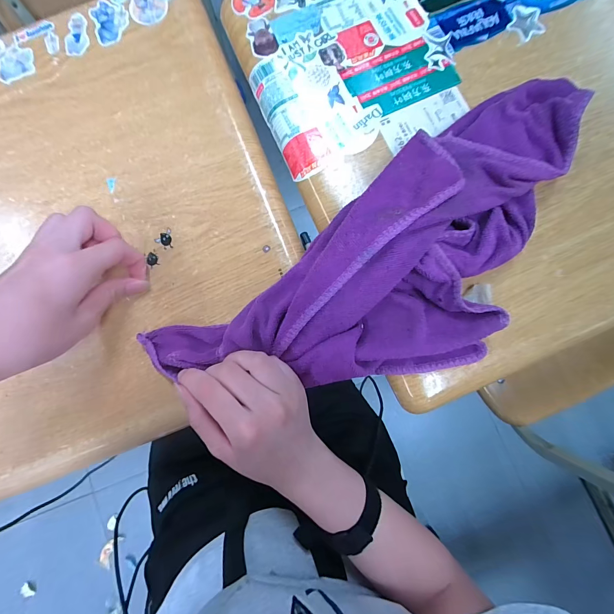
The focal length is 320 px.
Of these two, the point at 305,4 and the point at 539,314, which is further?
the point at 305,4

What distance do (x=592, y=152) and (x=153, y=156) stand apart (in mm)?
368

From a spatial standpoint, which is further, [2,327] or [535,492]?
[535,492]

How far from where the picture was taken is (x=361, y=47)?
0.276m

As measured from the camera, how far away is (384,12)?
0.919ft

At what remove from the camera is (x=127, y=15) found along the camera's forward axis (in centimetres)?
30.0

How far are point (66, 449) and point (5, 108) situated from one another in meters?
0.314

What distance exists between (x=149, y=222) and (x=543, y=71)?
1.175 feet

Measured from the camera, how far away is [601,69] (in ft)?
0.867

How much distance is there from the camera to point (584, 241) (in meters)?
0.243

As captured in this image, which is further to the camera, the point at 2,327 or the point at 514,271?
the point at 514,271

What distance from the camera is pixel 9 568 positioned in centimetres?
97.2

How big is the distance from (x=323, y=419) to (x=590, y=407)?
0.882 metres

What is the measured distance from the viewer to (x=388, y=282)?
21.9 centimetres

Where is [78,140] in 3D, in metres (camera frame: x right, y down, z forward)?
(-0.206, -0.150, 0.285)

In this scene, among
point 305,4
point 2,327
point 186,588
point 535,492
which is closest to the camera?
point 2,327

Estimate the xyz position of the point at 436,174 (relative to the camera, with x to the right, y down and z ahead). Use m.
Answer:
(0.090, -0.092, 0.218)

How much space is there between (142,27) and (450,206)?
33.3 centimetres

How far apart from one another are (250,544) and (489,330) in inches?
12.72

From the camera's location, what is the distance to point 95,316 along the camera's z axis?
0.223 metres

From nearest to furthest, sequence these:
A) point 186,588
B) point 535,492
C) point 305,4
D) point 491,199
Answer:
point 491,199
point 305,4
point 186,588
point 535,492

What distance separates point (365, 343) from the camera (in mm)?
228

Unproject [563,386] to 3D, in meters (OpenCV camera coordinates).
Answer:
(0.475, 0.148, 0.585)
